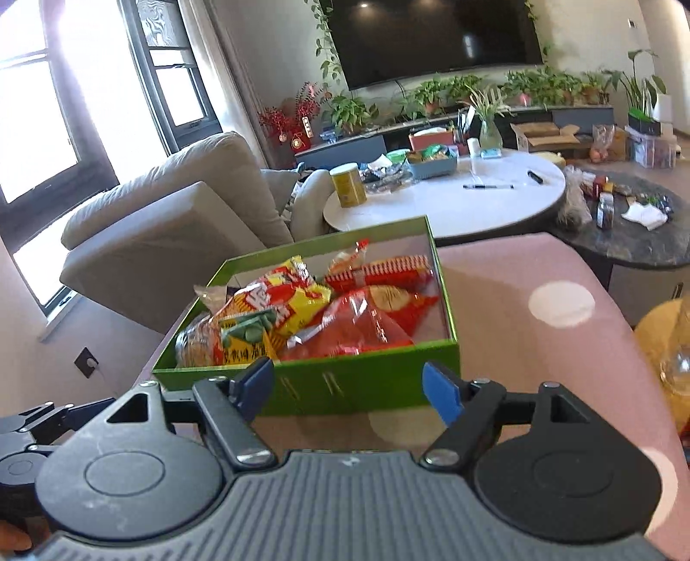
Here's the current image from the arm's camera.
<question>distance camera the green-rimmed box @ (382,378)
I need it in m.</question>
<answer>0.217 m</answer>
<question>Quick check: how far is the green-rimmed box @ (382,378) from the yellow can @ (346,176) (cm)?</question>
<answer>76.9 cm</answer>
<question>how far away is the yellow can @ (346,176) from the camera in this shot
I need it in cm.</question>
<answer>88.4 cm</answer>
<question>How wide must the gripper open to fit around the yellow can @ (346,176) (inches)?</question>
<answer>3.2 in</answer>
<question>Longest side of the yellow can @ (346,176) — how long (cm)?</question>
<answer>12.8 cm</answer>
